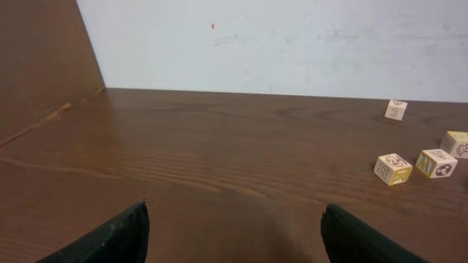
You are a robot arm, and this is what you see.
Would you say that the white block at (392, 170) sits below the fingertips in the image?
No.
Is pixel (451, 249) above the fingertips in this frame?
No.
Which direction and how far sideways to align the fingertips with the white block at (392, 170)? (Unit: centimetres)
Roughly 20.8 centimetres right for the white block at (392, 170).
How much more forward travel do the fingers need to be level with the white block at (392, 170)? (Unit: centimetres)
18.8 centimetres ahead.
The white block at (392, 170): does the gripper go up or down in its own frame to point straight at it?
For pointing at the white block at (392, 170), the required vertical shift in the end effector's frame is down.
